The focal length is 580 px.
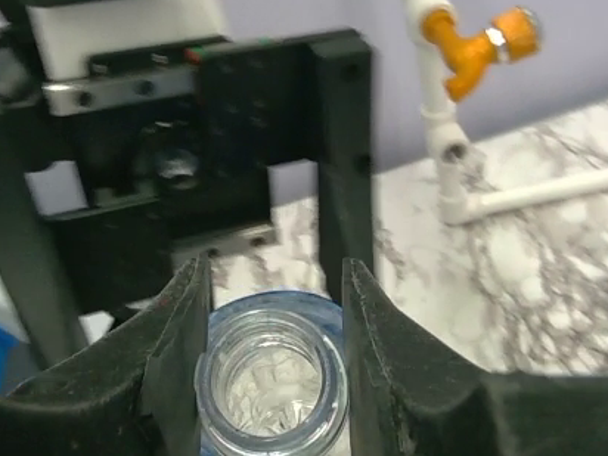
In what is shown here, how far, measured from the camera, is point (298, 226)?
77.9cm

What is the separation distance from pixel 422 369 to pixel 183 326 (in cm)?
4.4

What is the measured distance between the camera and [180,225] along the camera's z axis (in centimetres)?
23.3

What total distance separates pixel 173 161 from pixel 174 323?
12.2 centimetres

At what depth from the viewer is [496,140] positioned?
791mm

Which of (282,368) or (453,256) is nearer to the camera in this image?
(282,368)

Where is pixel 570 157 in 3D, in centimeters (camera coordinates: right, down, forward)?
(34.3, -9.1, 73.7)

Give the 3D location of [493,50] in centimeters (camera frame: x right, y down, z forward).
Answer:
(14.2, -13.3, 42.6)

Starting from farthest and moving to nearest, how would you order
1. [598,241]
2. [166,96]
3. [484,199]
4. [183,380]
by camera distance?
[484,199]
[598,241]
[166,96]
[183,380]

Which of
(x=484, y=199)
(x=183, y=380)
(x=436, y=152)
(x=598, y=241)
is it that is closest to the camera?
(x=183, y=380)

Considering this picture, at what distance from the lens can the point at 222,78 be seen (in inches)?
7.53

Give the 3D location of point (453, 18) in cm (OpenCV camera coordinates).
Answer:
(12.4, -17.4, 47.0)

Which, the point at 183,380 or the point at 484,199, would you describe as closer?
the point at 183,380

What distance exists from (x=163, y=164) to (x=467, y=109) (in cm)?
66.8

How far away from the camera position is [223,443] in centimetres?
14.0

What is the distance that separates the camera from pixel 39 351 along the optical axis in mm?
178

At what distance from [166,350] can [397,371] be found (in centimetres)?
3.7

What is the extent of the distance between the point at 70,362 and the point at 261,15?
622 mm

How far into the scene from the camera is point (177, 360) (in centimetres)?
9.8

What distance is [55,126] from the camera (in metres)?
0.192

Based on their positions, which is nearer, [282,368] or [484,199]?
[282,368]

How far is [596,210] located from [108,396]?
0.705m

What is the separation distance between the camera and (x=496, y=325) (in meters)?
0.607
